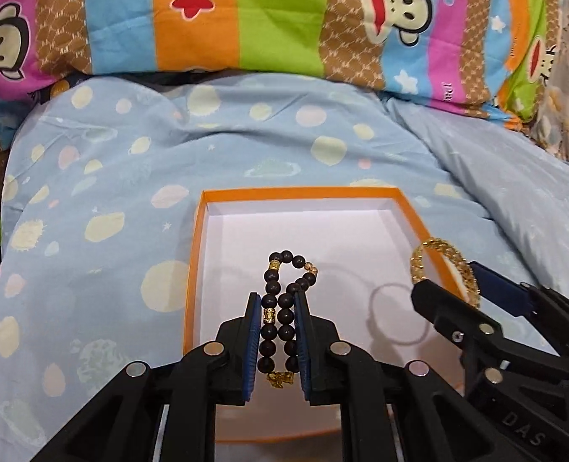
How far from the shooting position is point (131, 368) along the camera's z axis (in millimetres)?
60

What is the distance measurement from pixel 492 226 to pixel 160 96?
1.761ft

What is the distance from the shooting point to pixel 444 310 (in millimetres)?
99

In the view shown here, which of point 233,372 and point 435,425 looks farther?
point 233,372

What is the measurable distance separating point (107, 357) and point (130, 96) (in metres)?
0.396

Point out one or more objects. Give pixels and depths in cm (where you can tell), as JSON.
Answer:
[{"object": "dark bead bracelet", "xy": [281, 321]}, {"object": "orange box", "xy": [192, 262], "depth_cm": 18.0}, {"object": "pale blue quilt", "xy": [108, 170], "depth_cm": 29.7}]

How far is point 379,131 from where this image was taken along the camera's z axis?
1.214 feet

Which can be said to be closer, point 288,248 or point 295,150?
point 288,248

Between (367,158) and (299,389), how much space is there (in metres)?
0.296

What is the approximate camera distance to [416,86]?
17.76 inches

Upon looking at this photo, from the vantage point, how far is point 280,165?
1.065 ft

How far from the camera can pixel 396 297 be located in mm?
200

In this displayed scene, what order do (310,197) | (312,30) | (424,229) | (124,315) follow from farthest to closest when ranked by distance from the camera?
1. (312,30)
2. (310,197)
3. (424,229)
4. (124,315)

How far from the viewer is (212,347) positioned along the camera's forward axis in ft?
0.251

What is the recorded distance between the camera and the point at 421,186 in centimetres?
31.6

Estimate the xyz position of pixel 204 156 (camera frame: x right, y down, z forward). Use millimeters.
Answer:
(-97, -92, 300)

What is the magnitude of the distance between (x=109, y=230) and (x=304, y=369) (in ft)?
0.814

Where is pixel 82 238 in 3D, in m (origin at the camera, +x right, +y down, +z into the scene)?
(-0.216, 0.008, 0.215)
